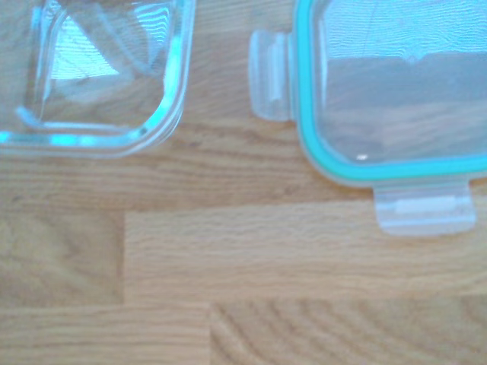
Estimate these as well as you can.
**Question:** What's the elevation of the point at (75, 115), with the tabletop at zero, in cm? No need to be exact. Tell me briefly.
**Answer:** Measured up from the tabletop, the point at (75, 115) is at 0 cm.

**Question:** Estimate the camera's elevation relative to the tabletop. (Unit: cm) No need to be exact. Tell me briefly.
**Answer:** The camera is 25 cm above the tabletop.

